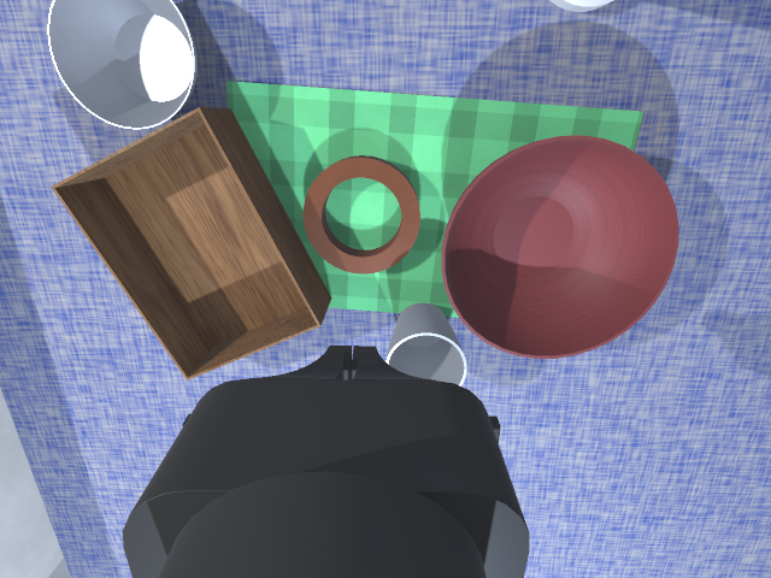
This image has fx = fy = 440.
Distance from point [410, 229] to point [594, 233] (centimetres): 18.0 cm
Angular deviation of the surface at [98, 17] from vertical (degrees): 27°
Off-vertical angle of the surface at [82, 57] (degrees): 25°
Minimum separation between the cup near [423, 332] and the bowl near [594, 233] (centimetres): 1.5 cm
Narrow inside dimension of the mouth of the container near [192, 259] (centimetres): 14.5 cm
